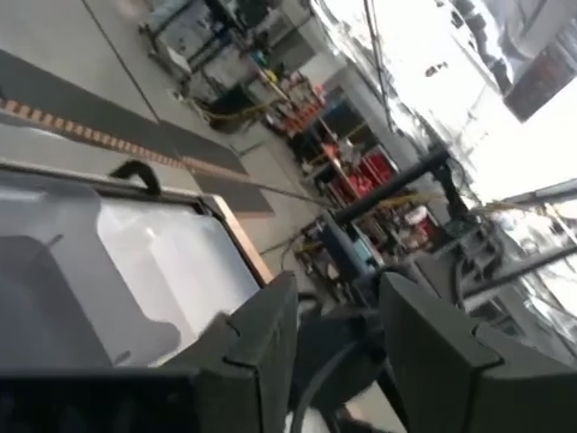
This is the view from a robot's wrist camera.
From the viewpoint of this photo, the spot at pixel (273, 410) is 0.071 metres away.
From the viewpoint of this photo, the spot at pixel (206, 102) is 4.307 metres away.
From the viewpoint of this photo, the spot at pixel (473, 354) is 0.061 metres away.
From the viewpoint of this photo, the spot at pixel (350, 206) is 1.207 metres away.
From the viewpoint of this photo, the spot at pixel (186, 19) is 4.355 metres away.
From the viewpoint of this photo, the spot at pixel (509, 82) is 3.566 metres away.
